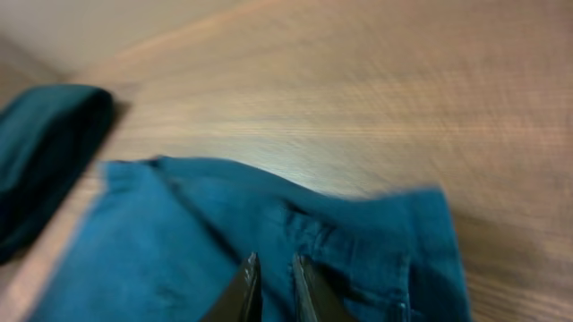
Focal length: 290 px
**Exercise: find the lateral displacement from the fingertips to the navy cloth at [188, 213]. (in mm) Roughly is fine.**
65 left

